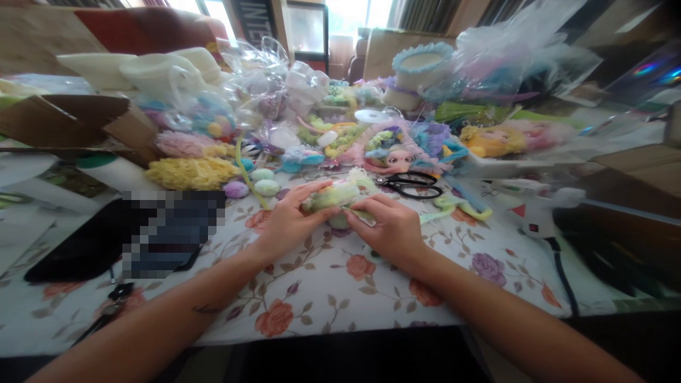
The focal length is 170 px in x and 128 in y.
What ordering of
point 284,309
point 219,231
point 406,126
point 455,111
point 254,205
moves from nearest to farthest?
point 284,309
point 219,231
point 254,205
point 406,126
point 455,111

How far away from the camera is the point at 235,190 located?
0.282 m

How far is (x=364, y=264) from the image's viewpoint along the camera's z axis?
228mm

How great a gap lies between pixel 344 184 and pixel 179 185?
0.264 meters

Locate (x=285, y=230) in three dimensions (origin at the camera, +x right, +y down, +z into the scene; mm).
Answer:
(-67, 58, 192)

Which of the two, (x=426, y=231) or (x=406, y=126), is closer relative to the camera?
(x=426, y=231)

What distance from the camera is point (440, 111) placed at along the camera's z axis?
1.435ft

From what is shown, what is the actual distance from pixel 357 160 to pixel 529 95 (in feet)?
1.288

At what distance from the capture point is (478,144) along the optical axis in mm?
354

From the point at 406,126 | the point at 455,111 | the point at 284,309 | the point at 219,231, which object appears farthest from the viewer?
the point at 455,111

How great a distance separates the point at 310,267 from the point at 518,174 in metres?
0.512

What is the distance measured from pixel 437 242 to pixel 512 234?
0.141 m

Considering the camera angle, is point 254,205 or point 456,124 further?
point 456,124

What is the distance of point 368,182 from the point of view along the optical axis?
0.288 metres

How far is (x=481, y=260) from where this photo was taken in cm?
24.6

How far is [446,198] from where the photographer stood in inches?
12.52

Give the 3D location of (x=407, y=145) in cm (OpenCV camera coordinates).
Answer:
(13.6, -13.5, 35.4)

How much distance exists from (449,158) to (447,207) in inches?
5.25

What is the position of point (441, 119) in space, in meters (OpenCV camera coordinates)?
(0.259, -0.259, 0.441)

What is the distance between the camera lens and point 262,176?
31.3 cm

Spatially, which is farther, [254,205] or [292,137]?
[292,137]

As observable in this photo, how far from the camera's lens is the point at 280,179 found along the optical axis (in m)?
0.341

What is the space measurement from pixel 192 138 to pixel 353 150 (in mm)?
284
